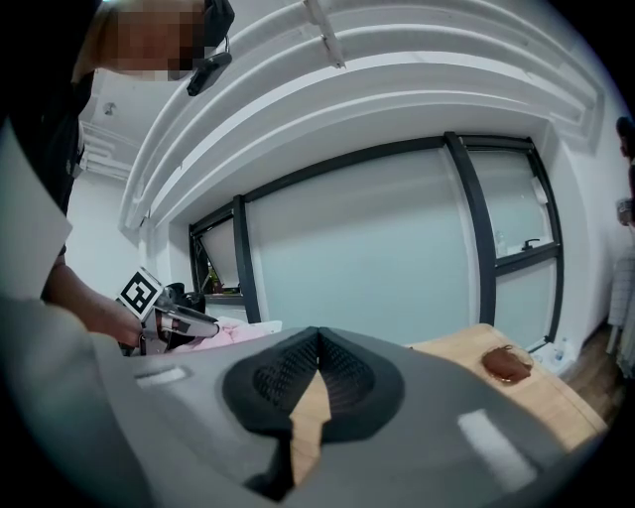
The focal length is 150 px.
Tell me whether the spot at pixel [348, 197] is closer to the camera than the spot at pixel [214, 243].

yep

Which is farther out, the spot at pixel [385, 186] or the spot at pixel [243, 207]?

spot at pixel [243, 207]

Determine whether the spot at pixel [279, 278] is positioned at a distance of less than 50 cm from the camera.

nope

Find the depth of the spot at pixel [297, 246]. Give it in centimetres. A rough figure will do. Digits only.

113

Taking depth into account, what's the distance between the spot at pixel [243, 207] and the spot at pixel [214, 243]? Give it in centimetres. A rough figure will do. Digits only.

65

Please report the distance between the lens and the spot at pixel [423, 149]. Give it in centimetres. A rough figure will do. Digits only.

80

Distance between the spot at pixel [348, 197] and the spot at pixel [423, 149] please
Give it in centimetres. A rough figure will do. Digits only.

66

